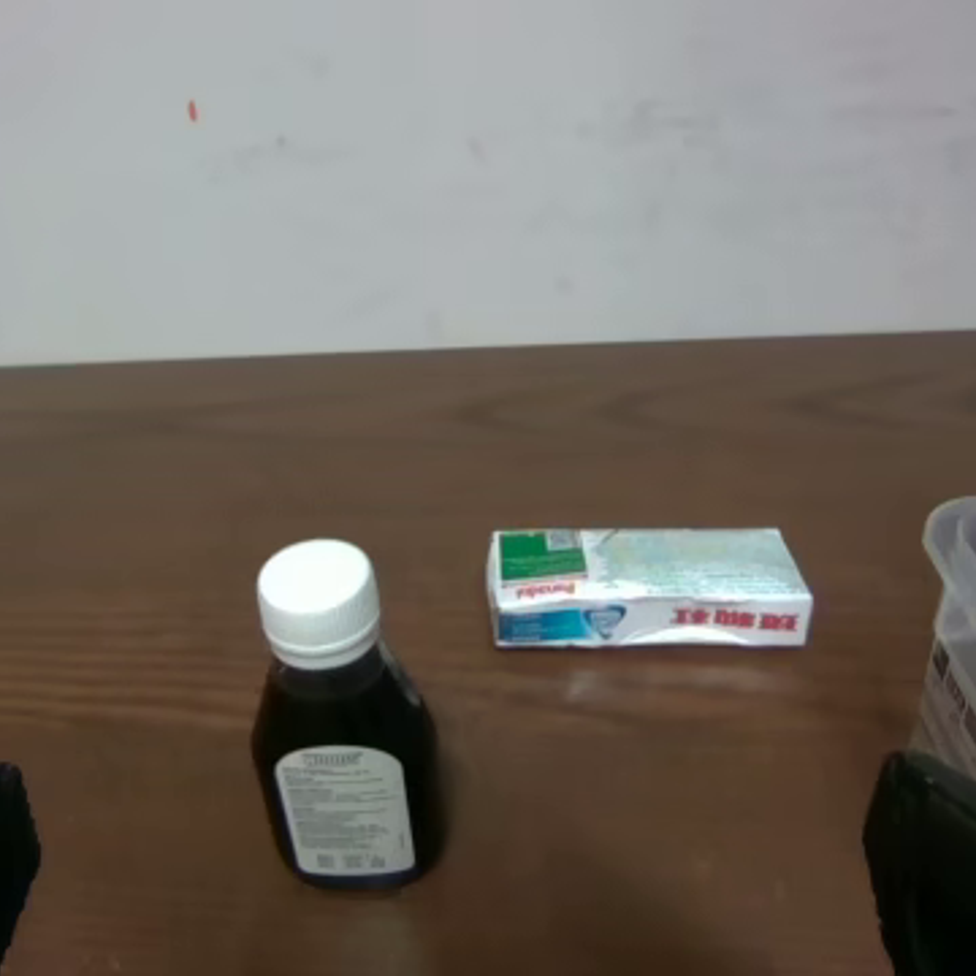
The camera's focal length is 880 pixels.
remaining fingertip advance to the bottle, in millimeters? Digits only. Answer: 109
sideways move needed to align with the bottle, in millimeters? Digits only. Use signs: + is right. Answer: -22
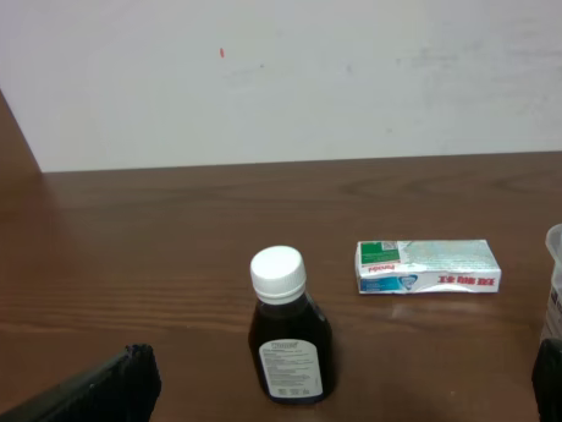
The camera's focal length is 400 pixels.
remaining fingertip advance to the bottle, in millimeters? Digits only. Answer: 108
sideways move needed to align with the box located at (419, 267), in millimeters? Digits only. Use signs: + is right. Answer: 70
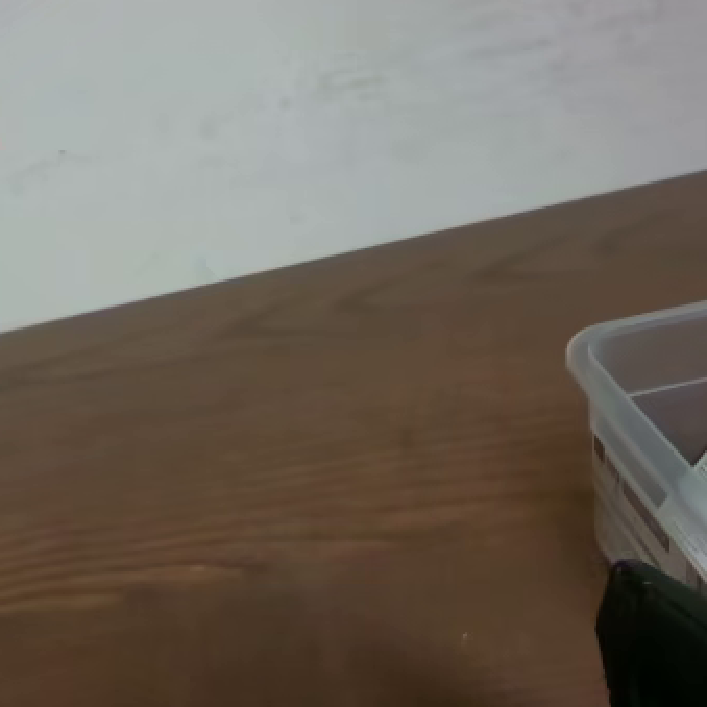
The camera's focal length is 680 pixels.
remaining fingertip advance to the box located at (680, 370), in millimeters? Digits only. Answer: 167
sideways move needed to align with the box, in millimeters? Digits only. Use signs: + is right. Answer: 166
